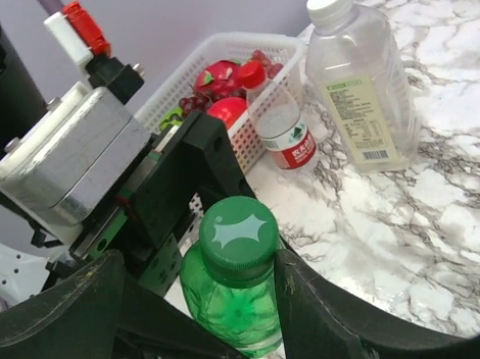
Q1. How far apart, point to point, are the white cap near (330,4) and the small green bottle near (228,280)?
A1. around 31.5 centimetres

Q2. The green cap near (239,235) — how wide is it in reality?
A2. around 2.8 centimetres

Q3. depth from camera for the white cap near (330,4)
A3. around 36.3 centimetres

